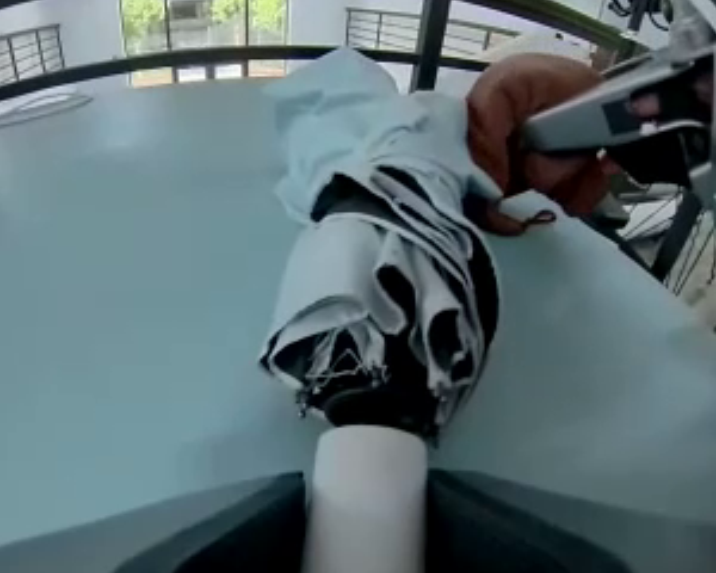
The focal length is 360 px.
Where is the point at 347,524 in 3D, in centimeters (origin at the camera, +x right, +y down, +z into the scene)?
(-0.3, 5.9, 7.9)

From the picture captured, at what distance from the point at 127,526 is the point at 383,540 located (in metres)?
0.090

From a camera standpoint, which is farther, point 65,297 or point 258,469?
point 65,297

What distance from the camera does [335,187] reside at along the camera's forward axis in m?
0.124

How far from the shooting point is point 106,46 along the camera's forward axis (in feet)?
15.202

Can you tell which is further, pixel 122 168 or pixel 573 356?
pixel 122 168

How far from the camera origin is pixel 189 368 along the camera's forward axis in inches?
5.68

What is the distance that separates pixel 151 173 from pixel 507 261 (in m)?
0.293

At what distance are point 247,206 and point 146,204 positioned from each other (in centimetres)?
7.6

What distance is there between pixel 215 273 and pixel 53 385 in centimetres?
9.8

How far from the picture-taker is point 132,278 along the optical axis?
0.181 m

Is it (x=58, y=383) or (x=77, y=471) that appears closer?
(x=77, y=471)

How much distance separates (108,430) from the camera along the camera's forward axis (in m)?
0.117

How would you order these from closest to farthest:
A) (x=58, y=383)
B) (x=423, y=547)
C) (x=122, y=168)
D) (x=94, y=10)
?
(x=423, y=547) → (x=58, y=383) → (x=122, y=168) → (x=94, y=10)

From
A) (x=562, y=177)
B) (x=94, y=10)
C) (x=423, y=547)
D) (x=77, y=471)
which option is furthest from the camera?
(x=94, y=10)

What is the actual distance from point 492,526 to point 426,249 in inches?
3.06

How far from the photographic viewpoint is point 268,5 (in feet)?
15.356

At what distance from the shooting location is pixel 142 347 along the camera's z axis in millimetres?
149

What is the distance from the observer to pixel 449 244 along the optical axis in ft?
0.373

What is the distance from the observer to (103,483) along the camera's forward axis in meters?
0.102

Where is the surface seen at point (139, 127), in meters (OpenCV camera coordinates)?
(-0.258, -0.189, 0.372)

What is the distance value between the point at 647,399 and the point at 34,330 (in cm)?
31.1

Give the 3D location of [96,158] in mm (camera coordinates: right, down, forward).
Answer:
(-256, -126, 300)
